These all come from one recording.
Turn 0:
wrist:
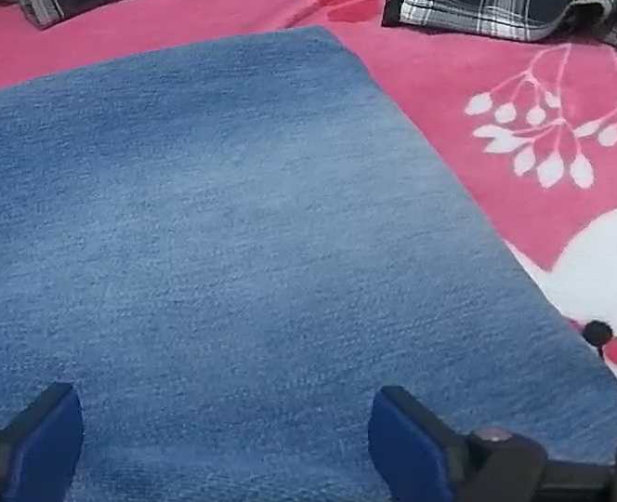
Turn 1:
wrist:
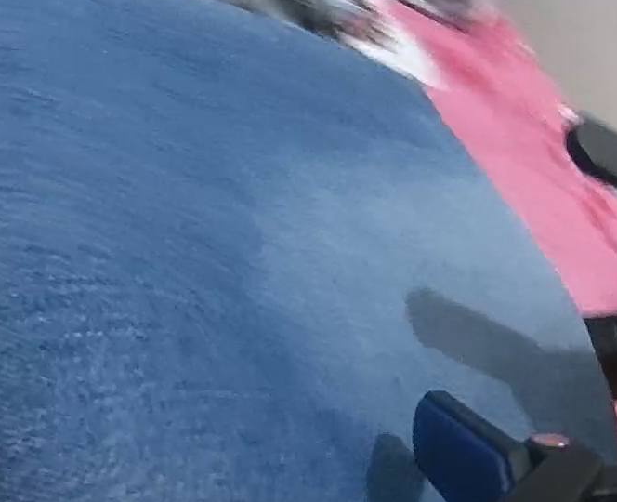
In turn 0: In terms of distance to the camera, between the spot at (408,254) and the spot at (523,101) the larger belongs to the spot at (523,101).
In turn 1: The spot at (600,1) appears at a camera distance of 181.8 cm.
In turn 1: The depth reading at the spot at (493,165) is 56.1 cm.
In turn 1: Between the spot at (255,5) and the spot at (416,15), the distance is 36.1 cm.
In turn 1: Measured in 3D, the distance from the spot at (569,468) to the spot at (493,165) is 49.6 cm.
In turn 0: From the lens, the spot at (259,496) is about 14.4 cm away.
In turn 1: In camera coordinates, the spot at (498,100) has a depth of 72.7 cm.
